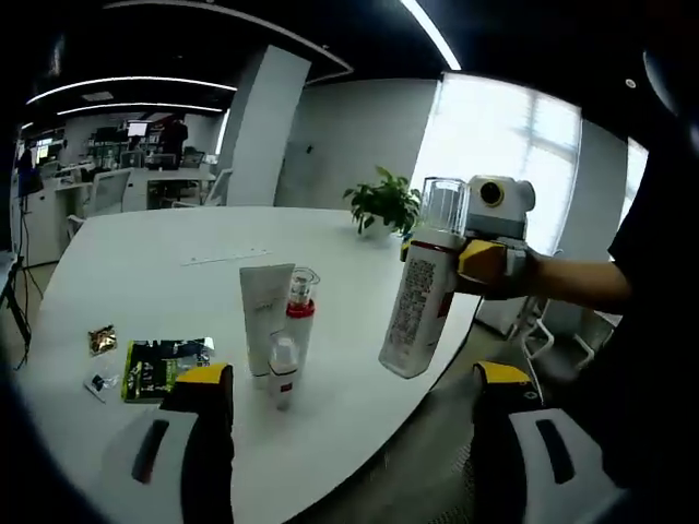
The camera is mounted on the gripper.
> Check whether the distance from the camera to the white squeeze tube at (267, 318) exceeds 0.16 m. True or false?
true
> At what distance from the camera does the small white bottle at (285, 371) appear?
roughly 0.2 m
> i need the depth for the red-collared pump bottle at (299, 318)
roughly 0.3 m
> Camera-to-potted plant at (382, 205) range?
roughly 1.0 m
> Tell me the distance between the camera and pixel (180, 141).
roughly 2.8 m
> Tell me if pixel (320, 83) is beyond 6 m from the camera. True or false?
false
> What's the spatial distance between pixel (277, 73) and the white spray bottle at (421, 301)?
roughly 3.4 m
